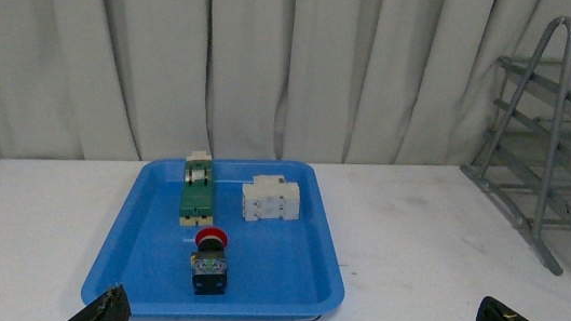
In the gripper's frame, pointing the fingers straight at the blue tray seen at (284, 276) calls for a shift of 0.9 inches to the right and 9.8 inches down.
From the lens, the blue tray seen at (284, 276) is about 19.3 inches away.
